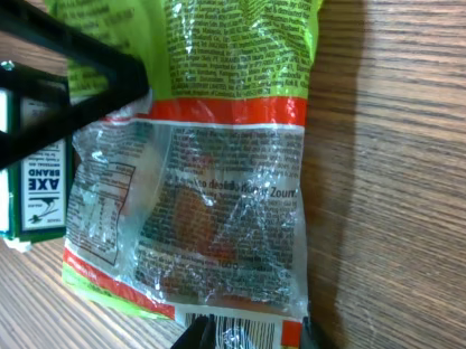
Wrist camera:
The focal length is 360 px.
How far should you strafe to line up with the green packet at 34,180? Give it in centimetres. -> It comes to 12.2 cm left.
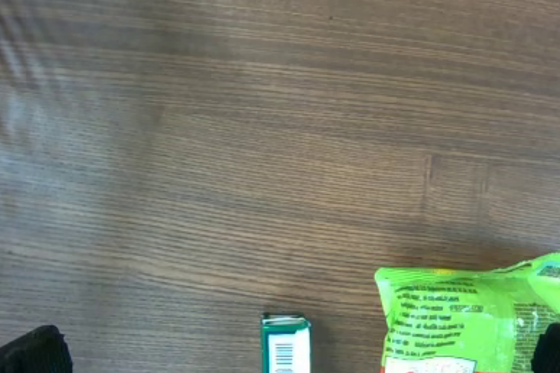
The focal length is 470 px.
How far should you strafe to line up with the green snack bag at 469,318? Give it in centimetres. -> It comes to 8.5 cm right.
